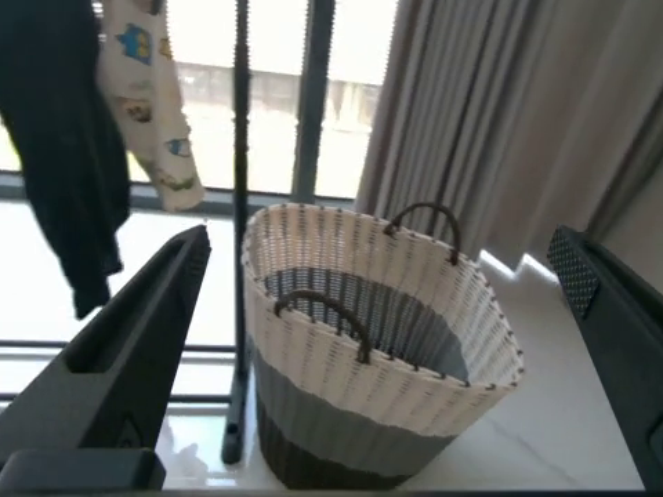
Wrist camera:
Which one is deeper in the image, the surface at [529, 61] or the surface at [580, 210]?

surface at [580, 210]

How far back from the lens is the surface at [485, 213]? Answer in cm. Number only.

152

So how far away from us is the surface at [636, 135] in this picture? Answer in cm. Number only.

147

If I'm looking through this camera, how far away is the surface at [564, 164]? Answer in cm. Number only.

153

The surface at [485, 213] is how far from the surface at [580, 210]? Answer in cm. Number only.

39

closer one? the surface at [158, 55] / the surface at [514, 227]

surface at [158, 55]

